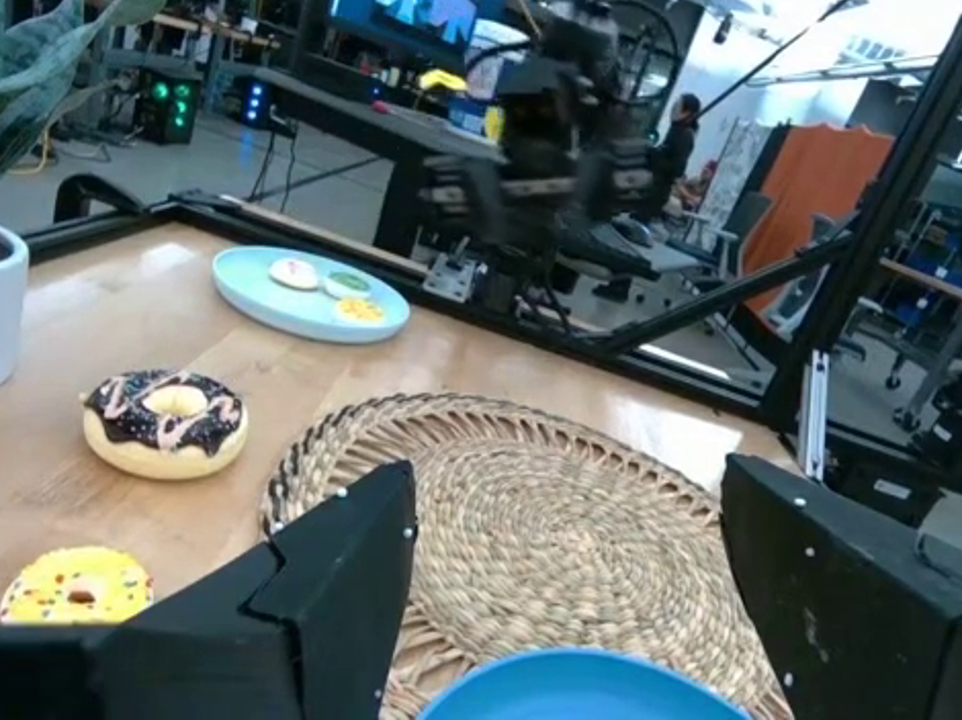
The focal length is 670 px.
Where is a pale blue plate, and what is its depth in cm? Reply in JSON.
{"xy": [289, 309], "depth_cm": 57.9}
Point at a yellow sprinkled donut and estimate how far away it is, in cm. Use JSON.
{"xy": [84, 586], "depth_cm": 25.6}
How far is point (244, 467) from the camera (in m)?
0.384
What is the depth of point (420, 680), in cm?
29.0
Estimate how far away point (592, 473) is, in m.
0.514
